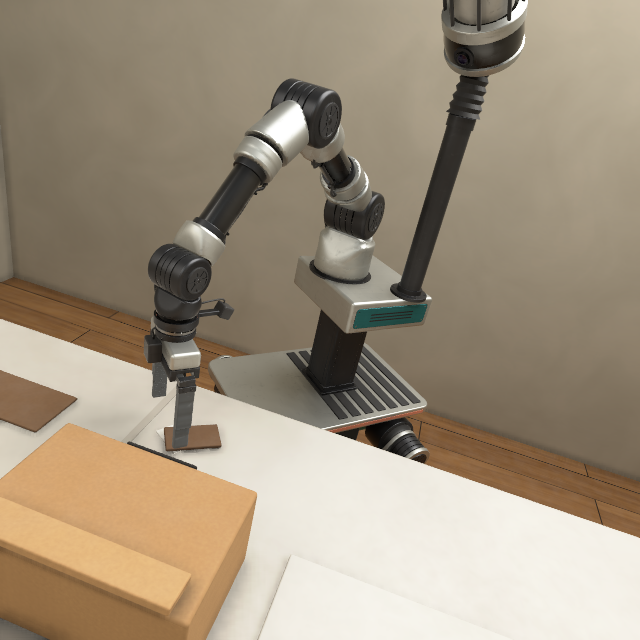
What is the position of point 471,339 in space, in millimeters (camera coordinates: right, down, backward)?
(663, 85, -2230)

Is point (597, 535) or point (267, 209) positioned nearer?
point (597, 535)

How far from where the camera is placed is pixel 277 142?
2.568 feet

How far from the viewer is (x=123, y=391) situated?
103.4 centimetres

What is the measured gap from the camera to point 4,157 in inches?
97.89

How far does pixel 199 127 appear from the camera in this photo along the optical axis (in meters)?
2.17

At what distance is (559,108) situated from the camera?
1.79 meters

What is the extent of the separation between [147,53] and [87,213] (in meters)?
0.82

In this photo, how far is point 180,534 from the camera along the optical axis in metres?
0.61

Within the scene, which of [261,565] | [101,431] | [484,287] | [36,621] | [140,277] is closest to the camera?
[36,621]

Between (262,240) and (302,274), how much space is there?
105.5 cm

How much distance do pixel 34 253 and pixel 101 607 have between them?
8.410 ft

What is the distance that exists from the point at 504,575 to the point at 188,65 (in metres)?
2.09

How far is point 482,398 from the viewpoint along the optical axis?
2.33 meters

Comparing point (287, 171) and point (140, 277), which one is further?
point (140, 277)

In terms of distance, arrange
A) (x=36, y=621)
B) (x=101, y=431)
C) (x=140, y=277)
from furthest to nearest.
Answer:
(x=140, y=277), (x=101, y=431), (x=36, y=621)

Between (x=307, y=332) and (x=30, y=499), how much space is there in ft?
6.07

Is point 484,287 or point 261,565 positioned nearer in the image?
point 261,565

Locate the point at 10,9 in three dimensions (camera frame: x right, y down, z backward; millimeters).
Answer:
(-1322, -1326, -2176)

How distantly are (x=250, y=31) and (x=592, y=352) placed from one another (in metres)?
1.88

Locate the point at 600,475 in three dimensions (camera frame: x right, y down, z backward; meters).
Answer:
(1.253, 0.694, -2.275)

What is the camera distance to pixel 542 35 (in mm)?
1722

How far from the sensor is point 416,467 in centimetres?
100.9
